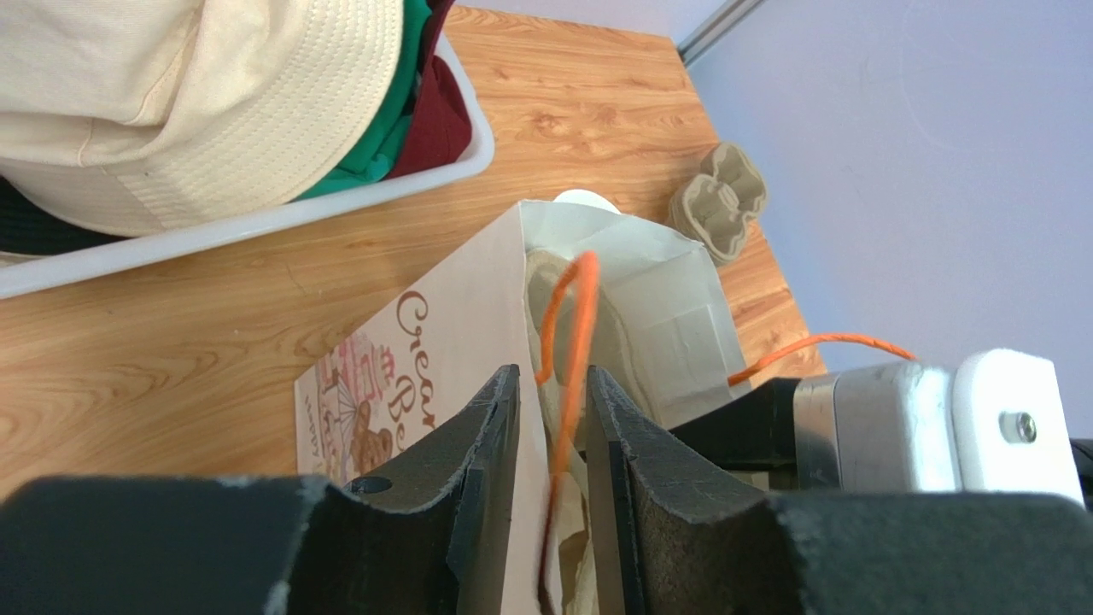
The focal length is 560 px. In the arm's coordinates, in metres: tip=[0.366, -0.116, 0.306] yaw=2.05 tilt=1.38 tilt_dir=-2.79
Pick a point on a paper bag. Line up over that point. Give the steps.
Paper bag: pixel (404, 372)
Going straight down, the gripper lands at: (305, 504)
Error right in the picture: about -0.002 m
Error up in the picture: about 0.040 m
Picture right, in the arm's axes = (cos(yaw), sin(yaw)) = (cos(2.05), sin(2.05)) = (-0.461, 0.887)
Picture up, in the arm's axes = (-sin(yaw), cos(yaw)) = (-0.887, -0.461)
Move = error right * picture right + error up * picture up = -0.002 * (-0.461, 0.887) + 0.040 * (-0.887, -0.461) = (-0.035, -0.020) m
Goal = tip + move = (0.366, -0.116) + (-0.035, -0.020) = (0.331, -0.136) m
Length of the move = sqrt((-0.035)^2 + (-0.020)^2) = 0.040 m
Lined up before the move (within 0.02 m)? 0.040 >= 0.02, so no
